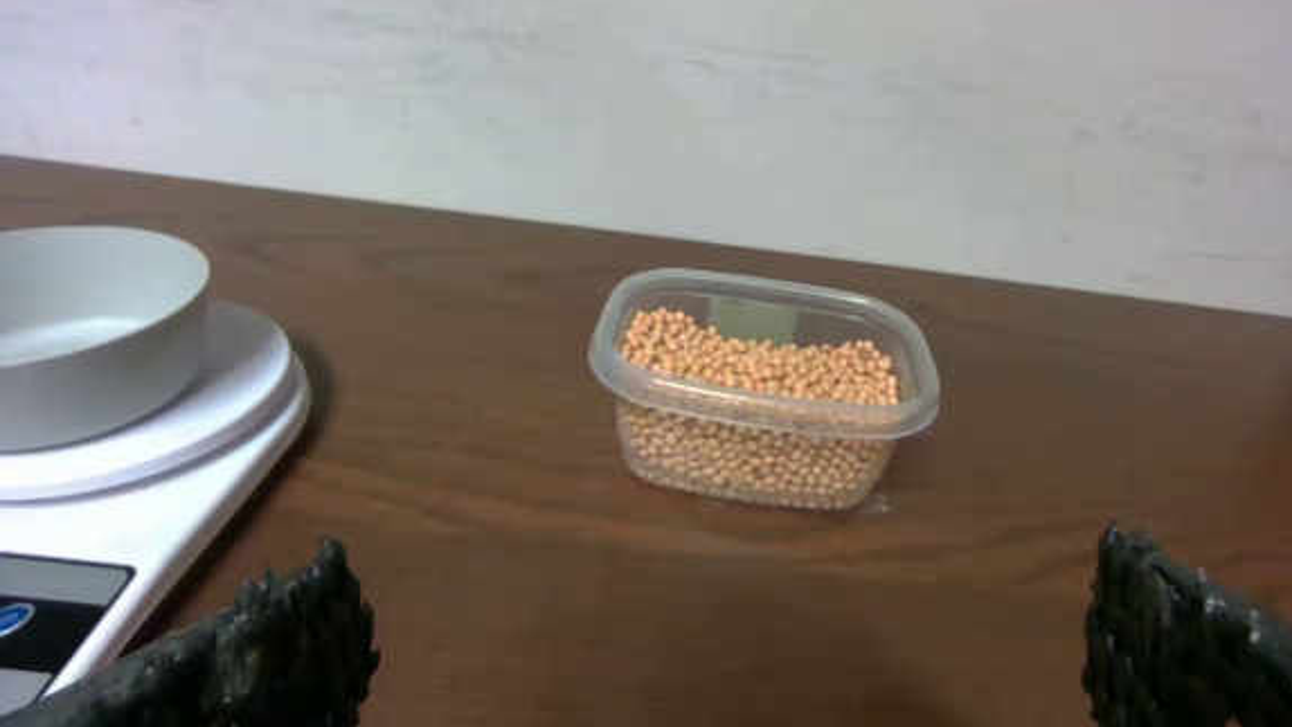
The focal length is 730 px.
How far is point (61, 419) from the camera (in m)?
0.260
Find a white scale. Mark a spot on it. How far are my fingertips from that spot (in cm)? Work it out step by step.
Where the fingertips would meet: pixel (711, 625), depth ≈ 9.5 cm
White scale: pixel (122, 498), depth ≈ 27.9 cm
Forward = object depth - fingertip depth = 27.9 - 9.5 = 18.4 cm
Right of the fingertips ≈ -22.8 cm
Down from the fingertips ≈ 2.0 cm
Distance = √(forward² + right² + down²) = √(18.4² + (-22.8)² + 2.0²) = 29.4 cm
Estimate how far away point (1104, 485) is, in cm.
39.6
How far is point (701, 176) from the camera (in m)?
0.587
